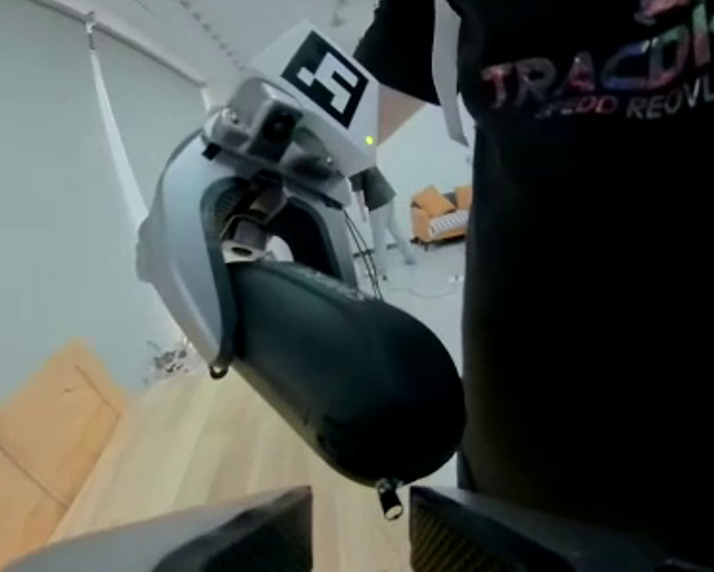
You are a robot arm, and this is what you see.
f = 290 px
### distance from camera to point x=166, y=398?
It's about 27.1 inches away.

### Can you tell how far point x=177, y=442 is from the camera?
Somewhere near 20.1 inches.

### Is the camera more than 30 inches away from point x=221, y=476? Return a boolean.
False

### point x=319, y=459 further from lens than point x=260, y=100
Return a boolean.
True

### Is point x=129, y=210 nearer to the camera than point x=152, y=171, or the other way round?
I'd say point x=129, y=210.

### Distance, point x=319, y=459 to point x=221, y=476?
Just about 7.3 inches.

